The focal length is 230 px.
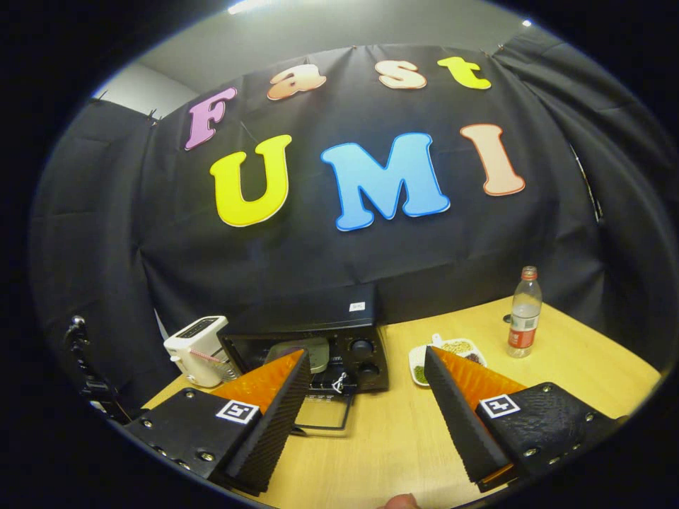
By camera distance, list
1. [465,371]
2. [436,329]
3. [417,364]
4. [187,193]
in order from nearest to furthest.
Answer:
[465,371]
[417,364]
[436,329]
[187,193]

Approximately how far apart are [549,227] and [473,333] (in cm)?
50.6

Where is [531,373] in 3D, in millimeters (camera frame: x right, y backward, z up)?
(354, -250, -258)

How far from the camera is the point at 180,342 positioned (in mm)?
430

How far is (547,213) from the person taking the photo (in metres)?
0.51

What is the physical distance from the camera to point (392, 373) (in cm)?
42.4

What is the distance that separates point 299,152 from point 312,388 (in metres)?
0.69

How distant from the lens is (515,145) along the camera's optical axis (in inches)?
20.13

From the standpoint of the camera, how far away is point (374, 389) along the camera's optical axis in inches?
15.13

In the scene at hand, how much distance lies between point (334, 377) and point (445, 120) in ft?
2.78

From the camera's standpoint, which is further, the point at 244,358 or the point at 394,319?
the point at 394,319

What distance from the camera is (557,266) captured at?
520mm

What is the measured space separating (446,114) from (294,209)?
604 mm

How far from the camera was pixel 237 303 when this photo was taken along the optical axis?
0.72 meters

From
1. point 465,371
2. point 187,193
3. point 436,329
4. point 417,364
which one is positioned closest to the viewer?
point 465,371

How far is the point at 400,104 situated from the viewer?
559 millimetres

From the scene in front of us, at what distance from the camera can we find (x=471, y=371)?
0.299 ft

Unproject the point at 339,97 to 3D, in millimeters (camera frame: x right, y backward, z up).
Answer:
(-20, -583, 594)

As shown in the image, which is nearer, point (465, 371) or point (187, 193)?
point (465, 371)

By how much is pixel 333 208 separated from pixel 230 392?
1.929ft

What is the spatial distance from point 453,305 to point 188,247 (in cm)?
94.7

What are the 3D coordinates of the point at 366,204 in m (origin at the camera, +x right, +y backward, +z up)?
(0.073, -0.606, 0.155)
